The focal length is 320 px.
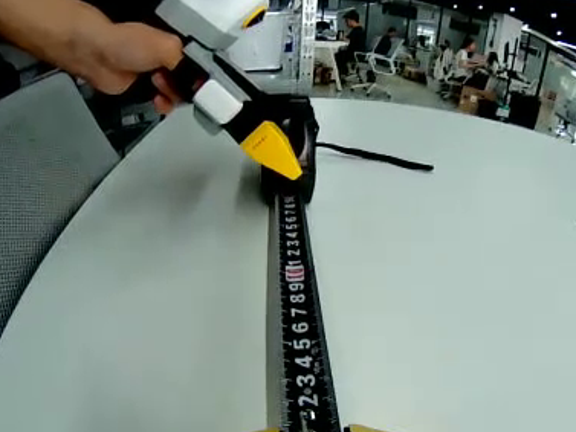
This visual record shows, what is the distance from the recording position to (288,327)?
0.15m

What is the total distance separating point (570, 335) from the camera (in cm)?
15.1

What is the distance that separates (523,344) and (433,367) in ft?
0.23

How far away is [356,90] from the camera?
167.15 inches

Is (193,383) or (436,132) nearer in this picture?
(193,383)

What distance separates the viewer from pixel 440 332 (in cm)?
16.4

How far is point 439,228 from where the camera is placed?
253mm

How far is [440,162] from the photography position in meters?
0.38

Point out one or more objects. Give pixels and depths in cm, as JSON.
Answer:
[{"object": "blade", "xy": [301, 341], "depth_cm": 14.4}]

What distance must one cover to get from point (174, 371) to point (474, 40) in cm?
667.6

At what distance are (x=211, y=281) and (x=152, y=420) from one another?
9.8 cm

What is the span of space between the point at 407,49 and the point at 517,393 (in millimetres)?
6184

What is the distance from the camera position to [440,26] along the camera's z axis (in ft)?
15.59

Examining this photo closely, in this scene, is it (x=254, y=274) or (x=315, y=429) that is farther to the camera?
(x=254, y=274)

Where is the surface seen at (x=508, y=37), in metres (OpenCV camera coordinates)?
(3.681, -3.450, 4.141)

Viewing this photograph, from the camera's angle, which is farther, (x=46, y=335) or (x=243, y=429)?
(x=46, y=335)

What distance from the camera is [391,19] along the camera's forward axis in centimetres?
483.4

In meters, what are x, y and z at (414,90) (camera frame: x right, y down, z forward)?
(1.931, -2.079, 4.628)
